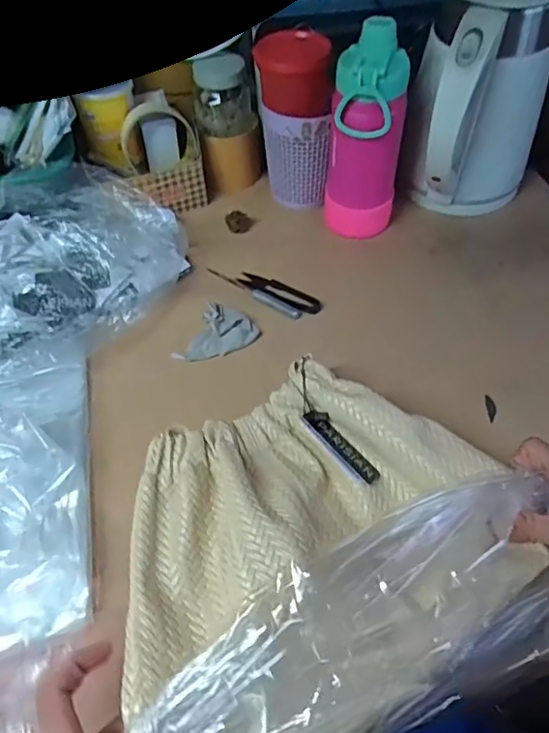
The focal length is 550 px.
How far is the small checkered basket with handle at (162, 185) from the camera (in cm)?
63.6
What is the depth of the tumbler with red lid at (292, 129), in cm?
60.3
